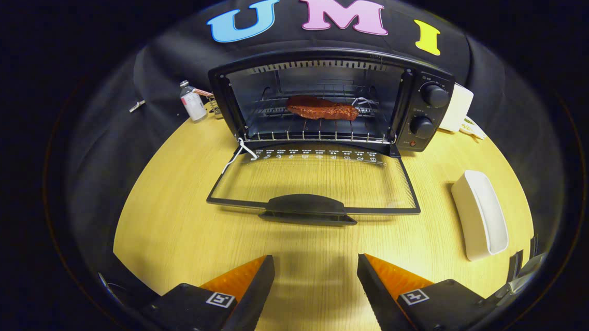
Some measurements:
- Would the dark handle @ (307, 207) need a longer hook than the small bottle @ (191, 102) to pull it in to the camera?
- no
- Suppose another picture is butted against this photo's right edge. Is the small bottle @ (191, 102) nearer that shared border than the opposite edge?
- no
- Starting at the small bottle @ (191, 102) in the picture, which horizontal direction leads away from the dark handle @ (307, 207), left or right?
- left
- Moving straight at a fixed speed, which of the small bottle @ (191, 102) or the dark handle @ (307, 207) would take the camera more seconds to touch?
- the small bottle
